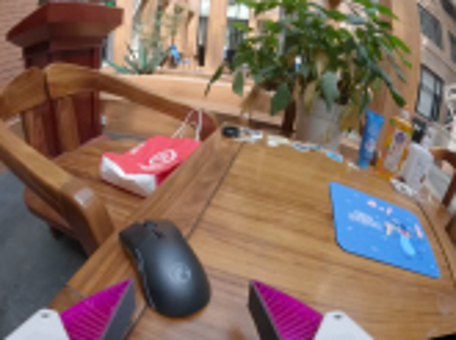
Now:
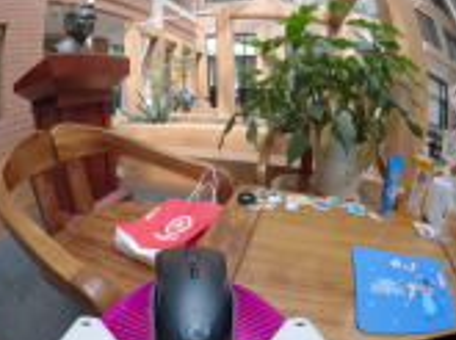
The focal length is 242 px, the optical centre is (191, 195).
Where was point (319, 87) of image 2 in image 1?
[307, 48]
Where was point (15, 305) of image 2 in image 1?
out of view
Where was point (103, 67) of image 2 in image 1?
[97, 16]
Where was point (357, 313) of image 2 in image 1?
[337, 233]
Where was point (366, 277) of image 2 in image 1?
[343, 207]
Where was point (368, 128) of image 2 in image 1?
[353, 94]
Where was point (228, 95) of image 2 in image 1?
[216, 53]
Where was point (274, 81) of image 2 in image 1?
[265, 40]
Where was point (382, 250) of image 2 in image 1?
[359, 190]
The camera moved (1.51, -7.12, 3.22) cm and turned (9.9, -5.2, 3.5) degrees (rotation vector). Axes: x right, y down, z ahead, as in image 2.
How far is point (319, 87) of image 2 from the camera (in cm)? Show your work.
In image 1: (307, 48)
Lens distortion: too large to triangulate
Depth by eye: about 79.8 cm
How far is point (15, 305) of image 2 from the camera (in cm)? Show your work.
In image 1: out of view, so can't triangulate
Depth by eye: about 83.7 cm
